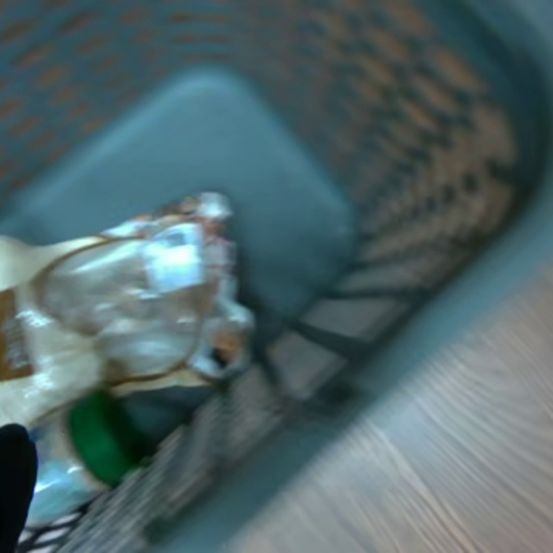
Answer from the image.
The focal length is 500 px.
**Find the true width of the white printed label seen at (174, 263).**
0.041 m

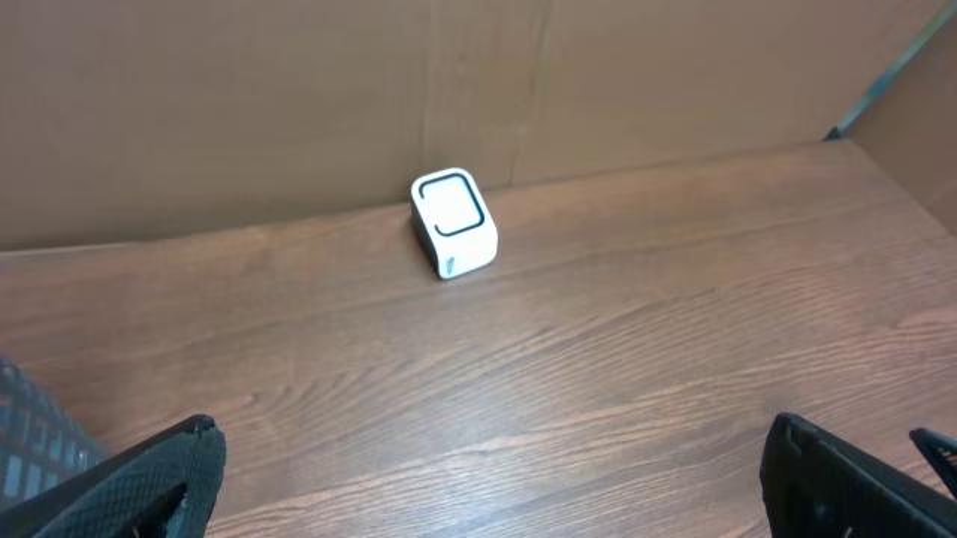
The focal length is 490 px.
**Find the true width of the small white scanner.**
0.096 m

